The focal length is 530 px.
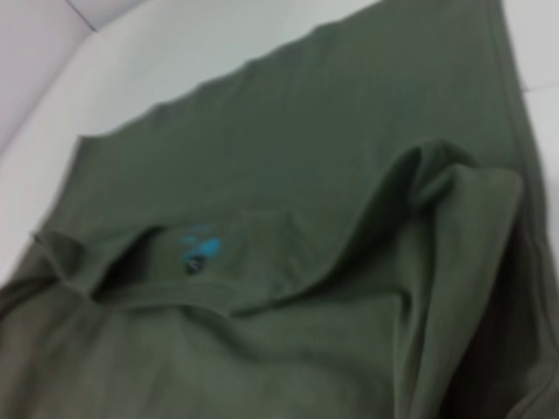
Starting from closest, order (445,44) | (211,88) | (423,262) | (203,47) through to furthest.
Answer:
(423,262) < (445,44) < (211,88) < (203,47)

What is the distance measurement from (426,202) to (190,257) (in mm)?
188

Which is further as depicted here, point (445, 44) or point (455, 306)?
point (445, 44)

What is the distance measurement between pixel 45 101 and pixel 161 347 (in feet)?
2.471

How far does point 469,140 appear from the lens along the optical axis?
1.050 feet

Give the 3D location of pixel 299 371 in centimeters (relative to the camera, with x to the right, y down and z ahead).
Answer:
(0.8, 8.4, 28.0)

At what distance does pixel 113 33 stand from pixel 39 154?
32.4 centimetres

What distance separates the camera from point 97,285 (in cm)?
45.4

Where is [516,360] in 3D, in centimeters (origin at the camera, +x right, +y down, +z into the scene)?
(9.5, 6.1, 22.0)

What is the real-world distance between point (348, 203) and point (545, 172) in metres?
0.115

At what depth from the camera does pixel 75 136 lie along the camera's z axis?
29.42 inches

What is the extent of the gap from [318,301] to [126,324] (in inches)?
6.67

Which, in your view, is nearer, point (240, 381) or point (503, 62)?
point (240, 381)

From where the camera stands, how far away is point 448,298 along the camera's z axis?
247mm

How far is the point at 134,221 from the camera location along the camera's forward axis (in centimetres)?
49.1

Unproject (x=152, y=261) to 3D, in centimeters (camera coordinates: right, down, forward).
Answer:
(-10.7, 4.1, 43.1)

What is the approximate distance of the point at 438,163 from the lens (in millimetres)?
305

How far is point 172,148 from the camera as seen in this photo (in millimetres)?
544

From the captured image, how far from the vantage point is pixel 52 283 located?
19.89 inches

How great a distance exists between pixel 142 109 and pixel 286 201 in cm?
35.5

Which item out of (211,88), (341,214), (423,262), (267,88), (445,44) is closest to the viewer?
(423,262)

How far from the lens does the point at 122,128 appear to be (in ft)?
2.164

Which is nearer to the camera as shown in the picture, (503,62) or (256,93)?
(503,62)
